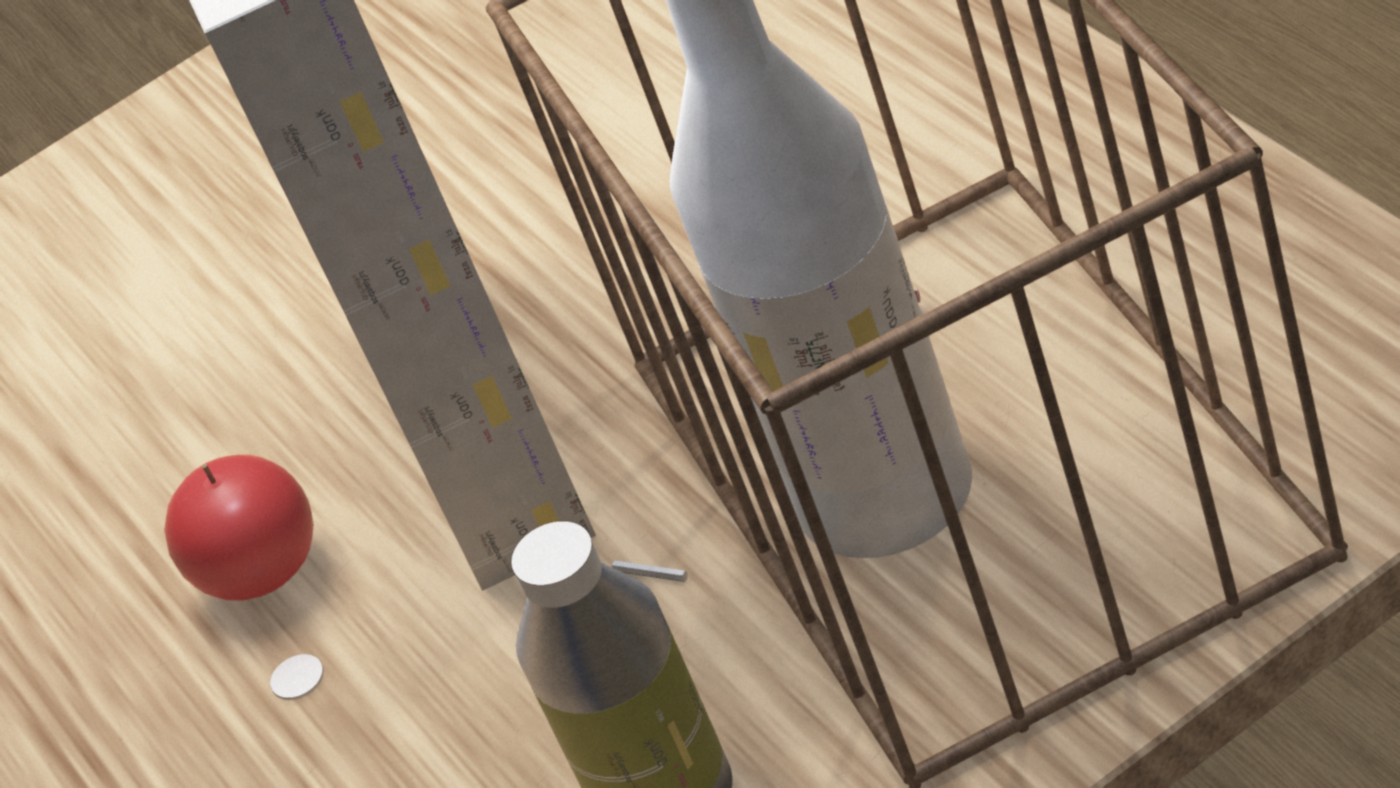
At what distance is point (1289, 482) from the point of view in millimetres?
1267

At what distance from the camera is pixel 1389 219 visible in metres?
1.37

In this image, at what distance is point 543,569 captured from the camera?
1.16 m

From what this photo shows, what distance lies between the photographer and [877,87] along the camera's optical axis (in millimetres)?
1388

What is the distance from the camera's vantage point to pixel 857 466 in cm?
127.6

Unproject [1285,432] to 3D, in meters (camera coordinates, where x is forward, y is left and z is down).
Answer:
(1.298, -0.237, 0.016)

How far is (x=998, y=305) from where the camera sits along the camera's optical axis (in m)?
1.40

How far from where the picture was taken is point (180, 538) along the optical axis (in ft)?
4.49

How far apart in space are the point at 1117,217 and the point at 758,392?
13.7 cm

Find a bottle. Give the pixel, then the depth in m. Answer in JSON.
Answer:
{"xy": [609, 670], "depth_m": 1.169}

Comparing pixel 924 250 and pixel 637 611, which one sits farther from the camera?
pixel 924 250

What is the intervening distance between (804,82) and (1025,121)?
0.681 ft

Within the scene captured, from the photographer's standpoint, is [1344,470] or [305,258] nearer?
[1344,470]

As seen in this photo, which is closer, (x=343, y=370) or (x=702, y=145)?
(x=702, y=145)

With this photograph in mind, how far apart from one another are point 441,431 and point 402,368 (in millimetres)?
39

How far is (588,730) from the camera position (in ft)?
3.90

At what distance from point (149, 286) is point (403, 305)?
355 millimetres

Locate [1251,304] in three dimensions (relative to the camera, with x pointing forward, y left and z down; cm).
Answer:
(135.5, -23.3, -3.8)
